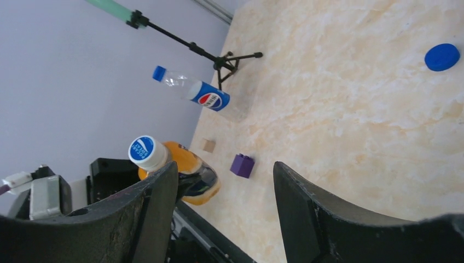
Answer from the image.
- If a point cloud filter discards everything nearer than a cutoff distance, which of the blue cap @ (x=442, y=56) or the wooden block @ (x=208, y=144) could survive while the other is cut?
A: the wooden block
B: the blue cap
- A
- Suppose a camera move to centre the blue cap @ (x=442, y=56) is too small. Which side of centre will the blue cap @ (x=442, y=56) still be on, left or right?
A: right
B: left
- A
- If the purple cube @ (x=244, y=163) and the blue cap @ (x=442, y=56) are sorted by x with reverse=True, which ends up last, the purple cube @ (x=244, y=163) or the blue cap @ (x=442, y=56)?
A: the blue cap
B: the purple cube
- B
